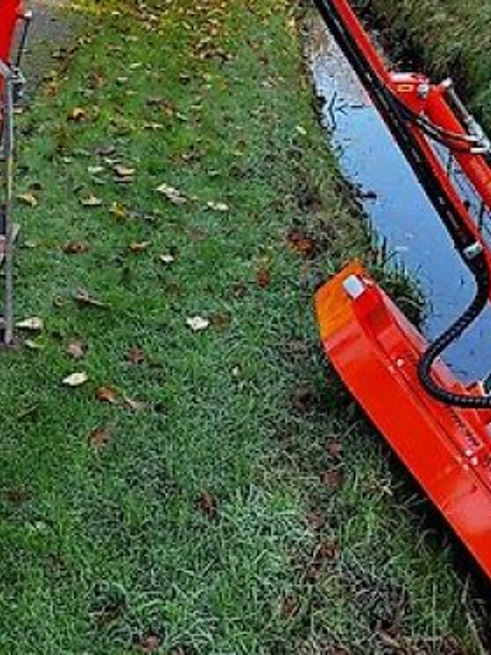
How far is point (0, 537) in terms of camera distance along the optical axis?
4.07 m

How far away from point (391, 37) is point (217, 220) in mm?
7462

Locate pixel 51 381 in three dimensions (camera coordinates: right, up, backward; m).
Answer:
(-0.76, -0.21, -5.08)

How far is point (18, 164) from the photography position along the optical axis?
7440mm

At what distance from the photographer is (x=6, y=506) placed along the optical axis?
425cm

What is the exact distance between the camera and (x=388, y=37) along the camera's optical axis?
1384 centimetres

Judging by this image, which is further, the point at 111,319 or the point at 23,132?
the point at 23,132

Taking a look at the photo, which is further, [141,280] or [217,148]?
[217,148]

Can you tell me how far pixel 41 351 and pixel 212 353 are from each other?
0.70 meters

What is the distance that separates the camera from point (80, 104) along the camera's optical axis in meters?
8.81

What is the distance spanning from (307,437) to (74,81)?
17.0 ft

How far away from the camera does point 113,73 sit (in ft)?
31.8

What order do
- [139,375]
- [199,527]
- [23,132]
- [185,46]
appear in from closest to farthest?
1. [199,527]
2. [139,375]
3. [23,132]
4. [185,46]

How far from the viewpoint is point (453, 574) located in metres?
4.45

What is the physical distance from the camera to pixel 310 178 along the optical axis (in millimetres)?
8104

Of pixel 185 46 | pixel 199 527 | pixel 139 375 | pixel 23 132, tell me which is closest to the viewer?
pixel 199 527

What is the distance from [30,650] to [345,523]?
1277 mm

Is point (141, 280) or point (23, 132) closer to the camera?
point (141, 280)

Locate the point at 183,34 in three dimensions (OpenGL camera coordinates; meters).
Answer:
(-0.53, 2.54, -11.45)

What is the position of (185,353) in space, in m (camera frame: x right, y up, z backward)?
(-0.25, -0.11, -5.41)

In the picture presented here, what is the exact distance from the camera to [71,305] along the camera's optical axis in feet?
18.8

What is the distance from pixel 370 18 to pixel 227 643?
1223 centimetres

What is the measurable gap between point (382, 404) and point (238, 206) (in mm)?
2894
